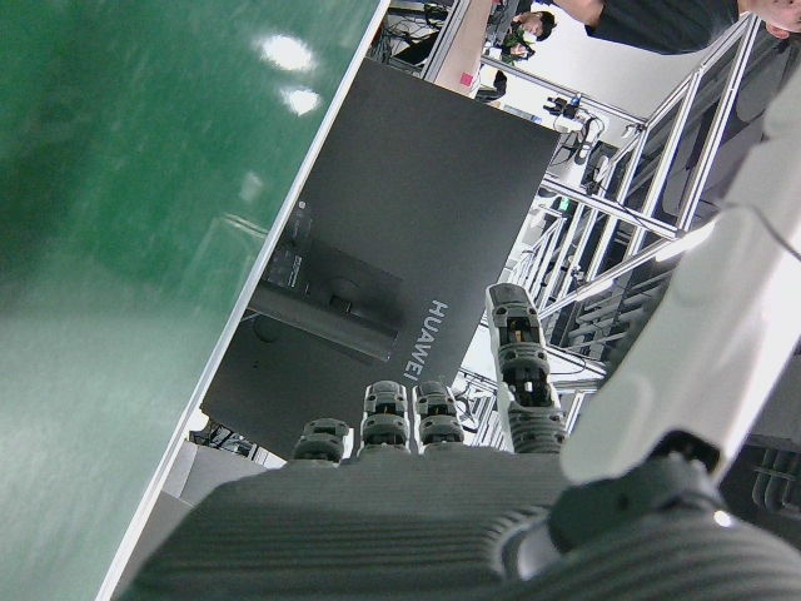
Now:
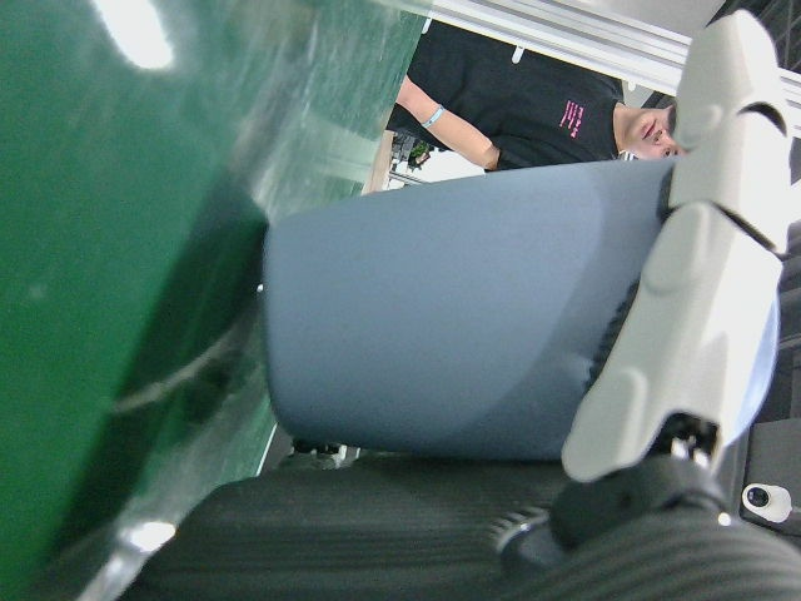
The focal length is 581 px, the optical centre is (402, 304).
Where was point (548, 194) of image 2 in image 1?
out of view
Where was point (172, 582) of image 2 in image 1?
on the gripper
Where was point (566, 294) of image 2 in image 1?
out of view
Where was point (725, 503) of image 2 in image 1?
on the gripper
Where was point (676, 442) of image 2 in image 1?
on the gripper
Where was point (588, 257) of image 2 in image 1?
out of view
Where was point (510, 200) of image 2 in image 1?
out of view
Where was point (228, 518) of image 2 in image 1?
on the gripper
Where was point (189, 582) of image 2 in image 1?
on the gripper
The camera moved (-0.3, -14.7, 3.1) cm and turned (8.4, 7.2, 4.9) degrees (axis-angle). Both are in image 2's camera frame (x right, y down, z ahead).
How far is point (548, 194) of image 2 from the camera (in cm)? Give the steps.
In image 1: out of view, so can't triangulate
Depth ≈ 10.8 cm
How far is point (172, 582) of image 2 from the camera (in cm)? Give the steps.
In image 1: it moves with the camera, so can't triangulate
Depth ≈ 7.5 cm
